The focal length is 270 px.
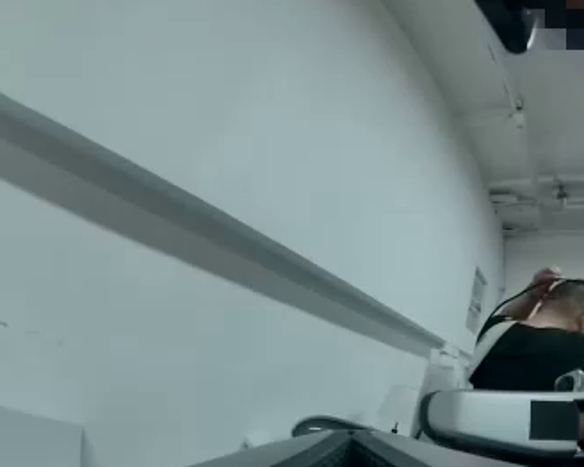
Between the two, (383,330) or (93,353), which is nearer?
(93,353)

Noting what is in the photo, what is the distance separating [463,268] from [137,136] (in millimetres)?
1724

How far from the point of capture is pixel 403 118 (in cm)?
121.7

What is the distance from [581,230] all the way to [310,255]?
2.572 m

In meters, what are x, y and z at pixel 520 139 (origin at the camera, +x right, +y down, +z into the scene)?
(1.489, -0.736, 1.460)

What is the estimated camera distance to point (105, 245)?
26.89 inches

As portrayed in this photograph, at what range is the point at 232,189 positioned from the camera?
75.4 cm

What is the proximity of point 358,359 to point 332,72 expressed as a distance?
3.859 feet

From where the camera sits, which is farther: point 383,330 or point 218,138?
point 383,330

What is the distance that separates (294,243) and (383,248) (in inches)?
16.75

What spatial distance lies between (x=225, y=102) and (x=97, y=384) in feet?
2.804

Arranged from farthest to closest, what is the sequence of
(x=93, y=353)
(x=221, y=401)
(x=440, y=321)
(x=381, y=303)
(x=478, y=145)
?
(x=478, y=145)
(x=440, y=321)
(x=381, y=303)
(x=221, y=401)
(x=93, y=353)

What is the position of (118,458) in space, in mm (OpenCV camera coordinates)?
(-567, 627, 578)

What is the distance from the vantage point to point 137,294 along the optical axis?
27.80 inches

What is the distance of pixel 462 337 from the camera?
1414 millimetres

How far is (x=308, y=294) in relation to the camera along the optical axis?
3.171ft

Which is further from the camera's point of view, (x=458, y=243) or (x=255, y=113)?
(x=458, y=243)

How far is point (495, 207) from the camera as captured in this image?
1.939 m

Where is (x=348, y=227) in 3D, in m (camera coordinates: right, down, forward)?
(0.200, -0.026, 0.966)

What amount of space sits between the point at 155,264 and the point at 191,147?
0.328 metres

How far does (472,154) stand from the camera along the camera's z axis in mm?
1719

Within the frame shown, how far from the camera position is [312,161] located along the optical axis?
0.904m

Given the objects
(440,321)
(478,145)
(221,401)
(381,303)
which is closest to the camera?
(221,401)
